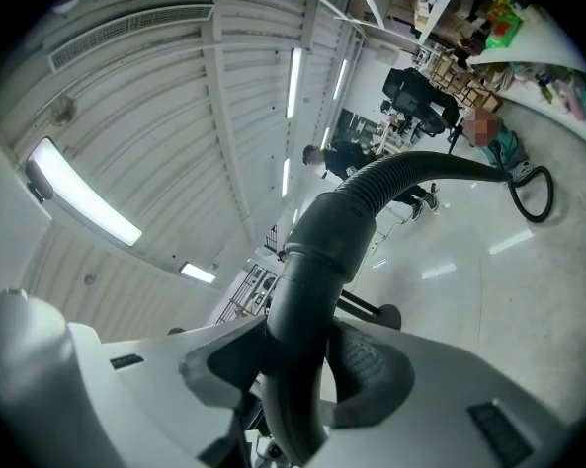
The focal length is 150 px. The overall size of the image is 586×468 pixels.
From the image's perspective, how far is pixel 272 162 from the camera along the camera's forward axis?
352.5 centimetres

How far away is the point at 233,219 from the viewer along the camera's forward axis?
10.948 ft

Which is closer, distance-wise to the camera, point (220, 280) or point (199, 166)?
point (199, 166)

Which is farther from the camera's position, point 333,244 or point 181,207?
point 181,207

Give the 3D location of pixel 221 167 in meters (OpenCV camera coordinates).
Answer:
(-1.161, -1.103, 2.244)

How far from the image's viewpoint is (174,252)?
2.09 metres

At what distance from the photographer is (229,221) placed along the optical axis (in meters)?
3.23

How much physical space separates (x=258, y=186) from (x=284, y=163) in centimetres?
82.2

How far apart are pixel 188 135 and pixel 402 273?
2.95 metres

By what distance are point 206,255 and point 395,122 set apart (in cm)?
556.1

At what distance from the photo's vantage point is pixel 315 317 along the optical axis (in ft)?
0.28

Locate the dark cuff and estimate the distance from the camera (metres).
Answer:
[299, 314], 0.085 metres

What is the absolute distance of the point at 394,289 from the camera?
4.460 ft

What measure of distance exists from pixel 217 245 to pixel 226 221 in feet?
1.92

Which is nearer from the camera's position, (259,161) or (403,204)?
(403,204)

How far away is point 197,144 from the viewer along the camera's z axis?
1619mm

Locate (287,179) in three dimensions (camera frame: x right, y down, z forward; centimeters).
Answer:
(-15.6, -141.8, 377.3)

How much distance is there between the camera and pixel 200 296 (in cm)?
319.0
